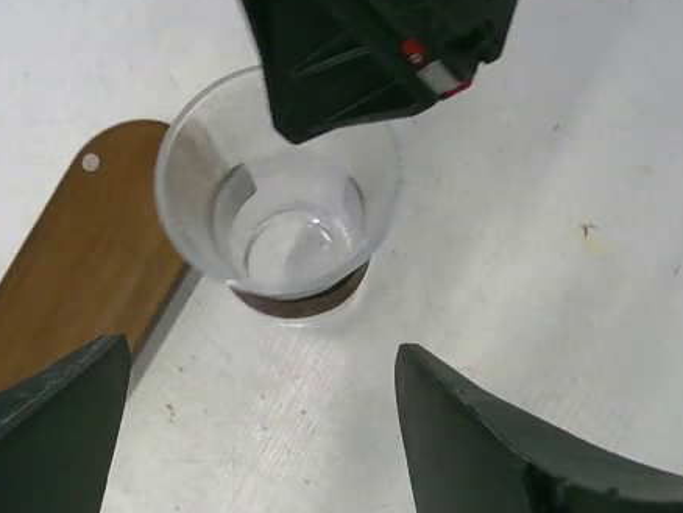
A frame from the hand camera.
Q: Could you estimate how far the spot at pixel (290, 116) is from the camera?
(A) 44.1 cm
(B) 21.7 cm
A: (B)
Q: Could you estimate how far the spot at pixel (88, 239) is from the camera?
(A) 70.4 cm
(B) 36.0 cm
A: (B)
Q: Could you estimate how far the spot at pixel (279, 80) is from the camera?
(A) 20.3 cm
(B) 44.6 cm
A: (A)
Q: Could you estimate how far the spot at pixel (535, 292) is from the camera?
(A) 156.9 cm
(B) 95.3 cm
(C) 57.9 cm
(D) 35.2 cm
A: (D)
